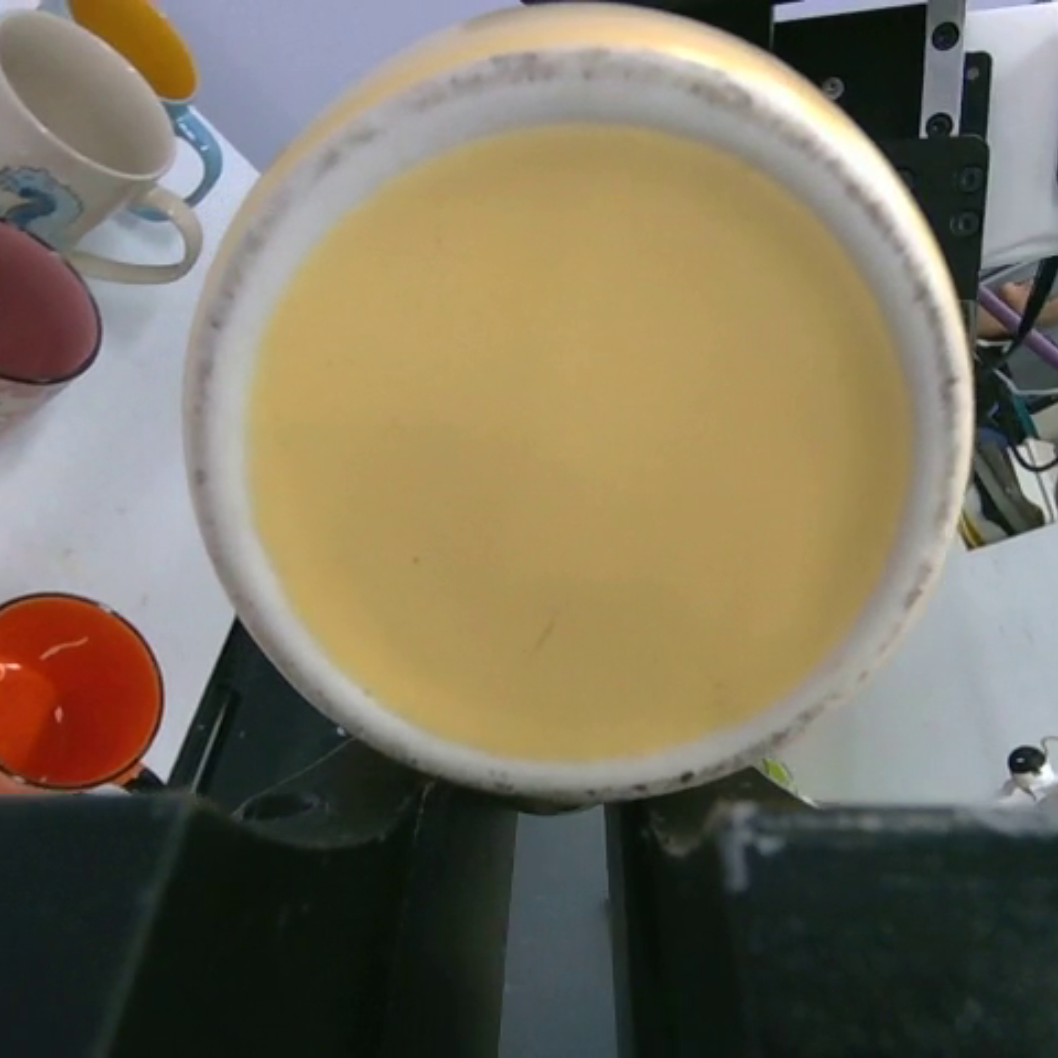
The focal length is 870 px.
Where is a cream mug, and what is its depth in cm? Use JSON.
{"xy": [560, 65], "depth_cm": 6.0}
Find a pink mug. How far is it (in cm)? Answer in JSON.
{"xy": [7, 314], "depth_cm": 40.5}
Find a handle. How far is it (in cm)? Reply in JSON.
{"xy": [111, 270], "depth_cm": 50.6}
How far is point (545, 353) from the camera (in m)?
0.068
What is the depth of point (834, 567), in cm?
7.4
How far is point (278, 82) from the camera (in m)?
0.730
